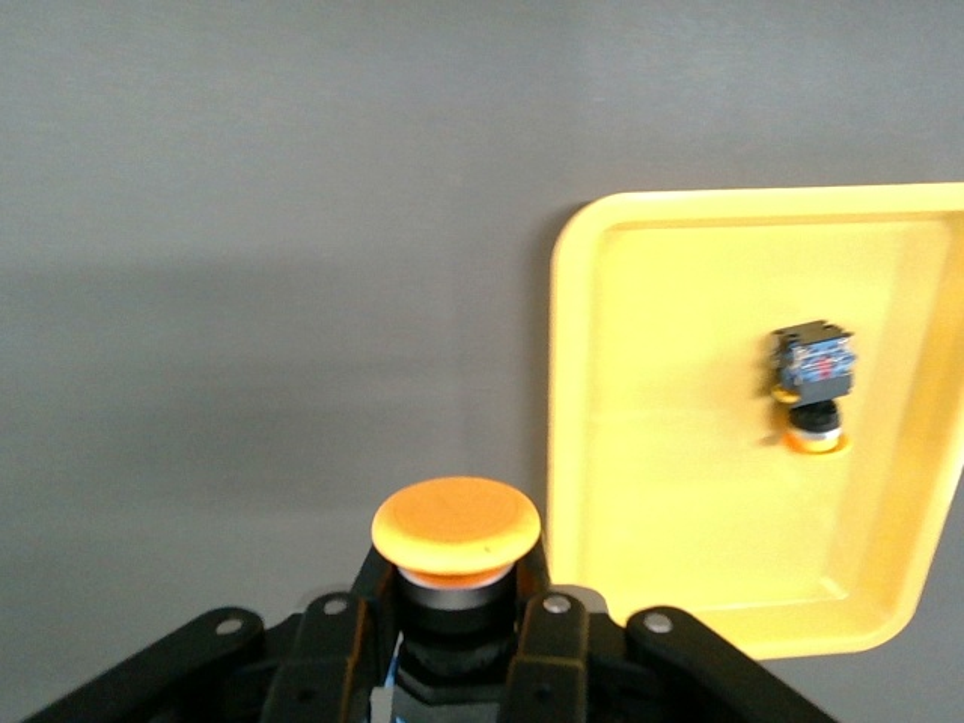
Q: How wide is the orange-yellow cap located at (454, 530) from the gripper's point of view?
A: I'd put it at 3.9 cm.
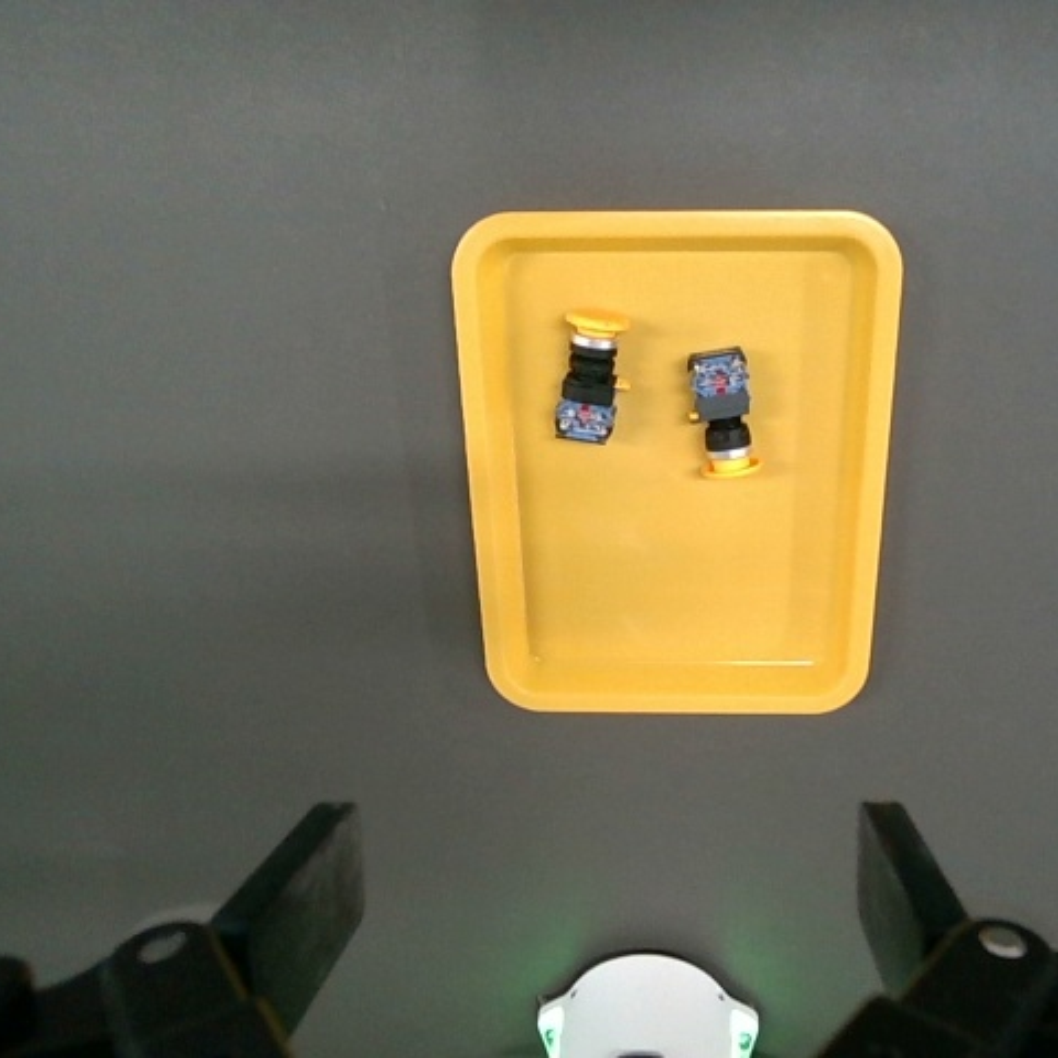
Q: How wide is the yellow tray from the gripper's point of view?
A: I'd put it at 26.6 cm.
